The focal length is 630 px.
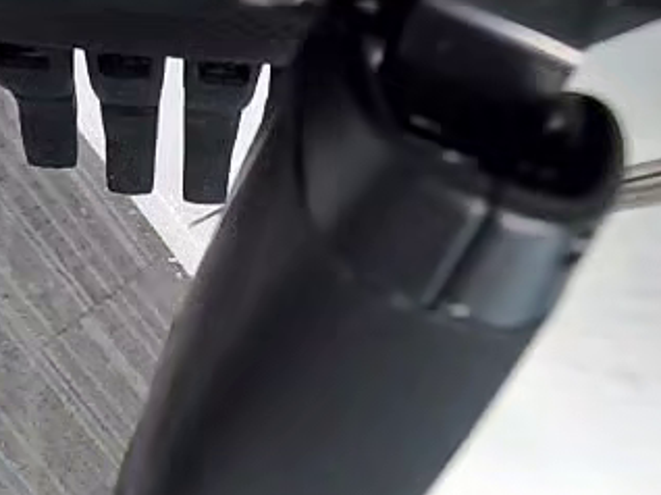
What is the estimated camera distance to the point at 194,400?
63 mm

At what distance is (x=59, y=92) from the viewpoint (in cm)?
12.8

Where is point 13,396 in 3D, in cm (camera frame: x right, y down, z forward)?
(-29.1, 13.7, 55.6)

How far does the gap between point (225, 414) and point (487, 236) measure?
3.0 cm

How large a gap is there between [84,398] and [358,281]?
1.954ft

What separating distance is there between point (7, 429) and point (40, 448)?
3.5 cm

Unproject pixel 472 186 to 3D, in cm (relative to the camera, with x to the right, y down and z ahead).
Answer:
(1.0, -0.5, 4.9)

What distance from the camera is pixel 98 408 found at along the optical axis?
587 mm

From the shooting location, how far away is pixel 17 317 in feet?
1.834

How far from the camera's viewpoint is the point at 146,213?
0.600 meters

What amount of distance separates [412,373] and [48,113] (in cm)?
11.6

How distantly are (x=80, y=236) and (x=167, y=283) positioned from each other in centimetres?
9.8

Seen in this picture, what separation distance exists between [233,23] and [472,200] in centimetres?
3.3

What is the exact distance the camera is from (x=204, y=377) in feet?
0.201

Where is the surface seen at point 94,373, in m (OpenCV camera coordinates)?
(-0.225, 0.120, 0.586)

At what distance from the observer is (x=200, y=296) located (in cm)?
6.2

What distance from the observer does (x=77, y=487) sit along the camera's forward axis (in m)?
0.576

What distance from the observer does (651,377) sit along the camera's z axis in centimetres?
21.3
